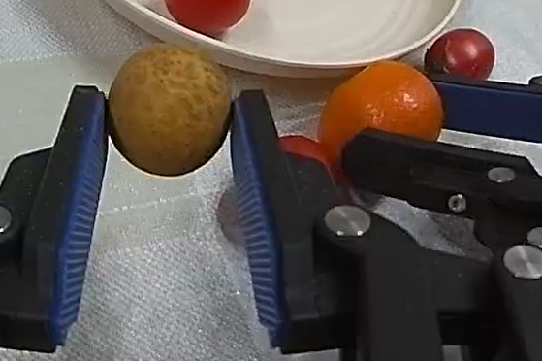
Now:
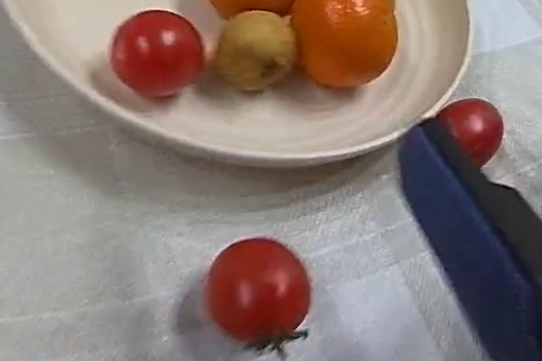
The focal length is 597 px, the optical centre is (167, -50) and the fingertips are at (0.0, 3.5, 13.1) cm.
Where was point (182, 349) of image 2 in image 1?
[227, 239]
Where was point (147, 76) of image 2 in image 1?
[203, 10]
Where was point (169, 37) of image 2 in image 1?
out of view
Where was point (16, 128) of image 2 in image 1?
[60, 47]
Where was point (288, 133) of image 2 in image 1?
[316, 52]
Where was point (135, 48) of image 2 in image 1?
out of view
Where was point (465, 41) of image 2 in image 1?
out of view
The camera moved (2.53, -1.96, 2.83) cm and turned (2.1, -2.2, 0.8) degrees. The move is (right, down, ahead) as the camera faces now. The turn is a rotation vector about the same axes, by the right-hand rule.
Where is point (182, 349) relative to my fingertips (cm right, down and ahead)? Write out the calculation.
Same point in image 1: (227, 239)
Lens distortion: too large to triangulate
Depth ≈ 16.8 cm
Right of the camera ≈ 0.5 cm
Down from the camera ≈ 13.4 cm
From the fingertips = (right, down, depth) − fingertips = (0.5, 13.4, 16.8) − (0.0, 3.5, 13.1) = (0.5, 9.9, 3.7) cm
Would closing now pinch that exact spot? no
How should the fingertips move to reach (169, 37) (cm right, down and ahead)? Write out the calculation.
Same point in image 1: out of view, so can't triangulate
Depth ≈ 23.0 cm
Right of the camera = (x − centre x) × depth / focal length = (169 − 167) × 23.0 / 597 = 0.1 cm
Down from the camera = (y − centre y) × depth / focal length = (37 − (-50)) × 23.0 / 597 = 3.4 cm
From the fingertips = (right, down, depth) − fingertips = (0.1, 3.4, 23.0) − (0.0, 3.5, 13.1) = (0.1, -0.1, 9.9) cm
Would closing now pinch that exact spot? no
